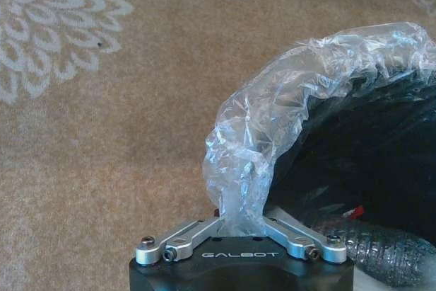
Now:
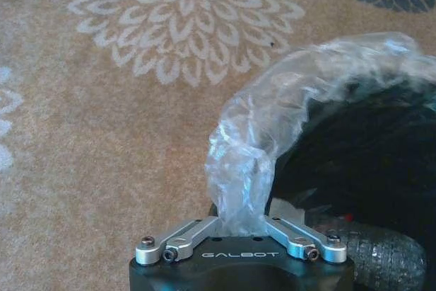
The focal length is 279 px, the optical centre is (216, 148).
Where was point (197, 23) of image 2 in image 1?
[7, 30]
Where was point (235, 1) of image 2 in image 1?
[52, 2]
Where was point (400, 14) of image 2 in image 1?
[228, 0]
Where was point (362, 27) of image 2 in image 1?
[193, 16]
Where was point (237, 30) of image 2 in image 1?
[58, 34]
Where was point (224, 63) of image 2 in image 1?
[45, 72]
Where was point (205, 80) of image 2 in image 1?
[23, 94]
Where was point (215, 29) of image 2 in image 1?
[30, 36]
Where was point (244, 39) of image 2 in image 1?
[67, 43]
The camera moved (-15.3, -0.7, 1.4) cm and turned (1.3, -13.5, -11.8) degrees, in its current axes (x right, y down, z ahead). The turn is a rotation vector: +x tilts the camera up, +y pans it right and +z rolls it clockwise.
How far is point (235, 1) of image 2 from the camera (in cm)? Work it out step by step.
In image 1: (52, 2)
Lens distortion: small
Corrected for the turn = (52, 2) rotated by (-1.3, 13.5, 11.8) degrees = (160, 1)
Parallax in x = 160 - 235 = -75 px
Pixels from centre = 160 - 216 = -56 px
Depth = (focal length · move right - pixels from centre · move ahead) / parallax = (279 · (-15.3) - (-56) · 1.4) / (-75) = (-4268.7 - (-78.4)) / (-75) = -4190.3 / (-75) = 55.9 cm
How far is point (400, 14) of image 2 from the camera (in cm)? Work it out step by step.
In image 1: (228, 0)
Lens distortion: small
Corrected for the turn = (228, 0) rotated by (-1.3, 13.5, 11.8) degrees = (326, 13)
Parallax in x = 326 - 400 = -74 px
Pixels from centre = 326 - 216 = 110 px
Depth = (focal length · move right - pixels from centre · move ahead) / parallax = (279 · (-15.3) - 110 · 1.4) / (-74) = (-4268.7 - 154) / (-74) = -4422.7 / (-74) = 59.8 cm
